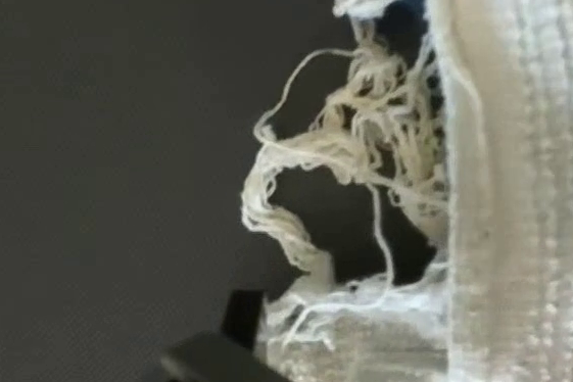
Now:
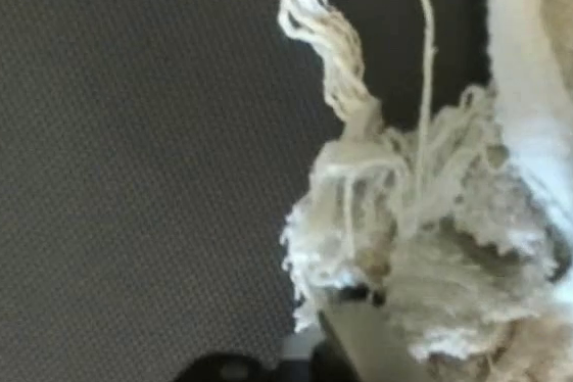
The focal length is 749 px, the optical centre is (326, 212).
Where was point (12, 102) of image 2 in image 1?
[49, 244]
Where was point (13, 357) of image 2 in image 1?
out of view
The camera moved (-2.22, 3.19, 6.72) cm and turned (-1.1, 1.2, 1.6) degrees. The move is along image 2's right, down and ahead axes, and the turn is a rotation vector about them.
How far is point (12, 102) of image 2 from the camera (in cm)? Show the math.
In image 1: (49, 244)
Lens distortion: small
With the camera's turn undone = (49, 244) rotated by (1.1, -1.2, -1.6) degrees = (32, 238)
Parallax in y = 238 - 102 = 136 px
Pixels from centre = 238 - 212 = 26 px
Depth = (focal length · move down - pixels from centre · move ahead) / parallax = (749 · 3.19 - 26 · 6.72) / 136 = (2389.31 - 174.72) / 136 = 2214.59 / 136 = 16.3 cm
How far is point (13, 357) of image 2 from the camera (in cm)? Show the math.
In image 1: out of view, so can't triangulate
Depth ≈ 18.4 cm
